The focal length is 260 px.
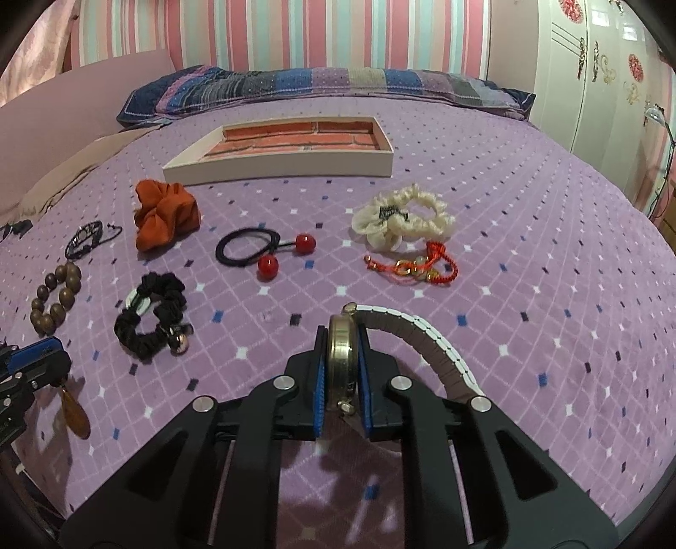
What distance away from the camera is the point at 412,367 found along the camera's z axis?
13.4cm

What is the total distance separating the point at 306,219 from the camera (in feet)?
0.78

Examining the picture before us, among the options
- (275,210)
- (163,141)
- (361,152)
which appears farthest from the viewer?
(163,141)

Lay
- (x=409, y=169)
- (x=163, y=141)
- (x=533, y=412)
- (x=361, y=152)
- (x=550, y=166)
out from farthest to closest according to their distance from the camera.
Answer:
(x=163, y=141)
(x=550, y=166)
(x=409, y=169)
(x=361, y=152)
(x=533, y=412)

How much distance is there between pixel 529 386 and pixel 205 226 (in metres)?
0.30

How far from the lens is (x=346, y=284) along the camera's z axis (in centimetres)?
18.0

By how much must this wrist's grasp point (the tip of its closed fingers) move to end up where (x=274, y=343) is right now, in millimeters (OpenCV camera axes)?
(-38, 8, 17)

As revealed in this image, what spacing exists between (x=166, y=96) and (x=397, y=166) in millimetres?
1423

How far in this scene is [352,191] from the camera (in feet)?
0.93

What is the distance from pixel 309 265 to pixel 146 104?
61.46 inches

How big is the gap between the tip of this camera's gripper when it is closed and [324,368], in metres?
0.04

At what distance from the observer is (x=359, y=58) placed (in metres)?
1.29

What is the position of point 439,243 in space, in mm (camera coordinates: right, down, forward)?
(82, -20, 199)

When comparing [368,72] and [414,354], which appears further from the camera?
[368,72]

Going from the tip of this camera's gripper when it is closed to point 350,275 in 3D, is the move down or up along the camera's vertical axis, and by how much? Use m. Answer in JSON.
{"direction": "up", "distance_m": 0.031}

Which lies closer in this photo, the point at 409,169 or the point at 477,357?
the point at 477,357

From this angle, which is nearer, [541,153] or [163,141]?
[541,153]

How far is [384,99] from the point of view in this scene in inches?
34.98

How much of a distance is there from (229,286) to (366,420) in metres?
0.15

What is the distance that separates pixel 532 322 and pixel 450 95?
3.992ft

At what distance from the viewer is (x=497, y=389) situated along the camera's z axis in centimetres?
11.8

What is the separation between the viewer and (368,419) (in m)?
0.06

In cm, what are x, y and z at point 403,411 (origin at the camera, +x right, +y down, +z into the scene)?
(1.9, 4.0, 6.4)

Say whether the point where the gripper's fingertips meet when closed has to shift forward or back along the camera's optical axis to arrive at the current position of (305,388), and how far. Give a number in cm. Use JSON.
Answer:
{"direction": "back", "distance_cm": 5.6}

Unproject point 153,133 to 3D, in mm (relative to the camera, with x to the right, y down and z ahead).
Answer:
(-738, -544, 750)

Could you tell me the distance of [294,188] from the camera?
29.2 centimetres

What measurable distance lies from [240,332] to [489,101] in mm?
1426
